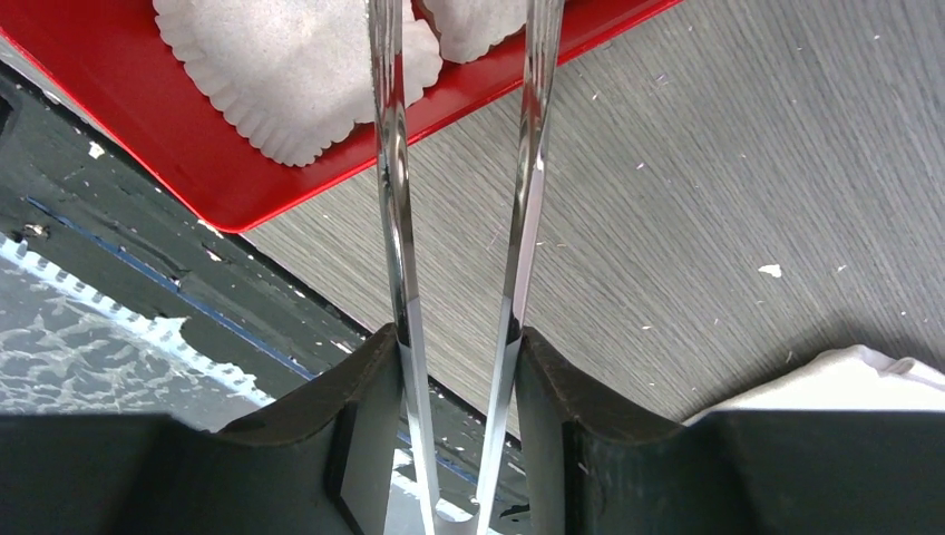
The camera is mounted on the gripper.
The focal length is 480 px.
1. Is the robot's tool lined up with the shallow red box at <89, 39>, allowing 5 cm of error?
nope
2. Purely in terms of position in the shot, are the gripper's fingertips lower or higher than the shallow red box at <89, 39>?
lower
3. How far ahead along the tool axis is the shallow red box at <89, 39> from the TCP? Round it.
0.06 m
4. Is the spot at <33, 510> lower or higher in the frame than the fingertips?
lower
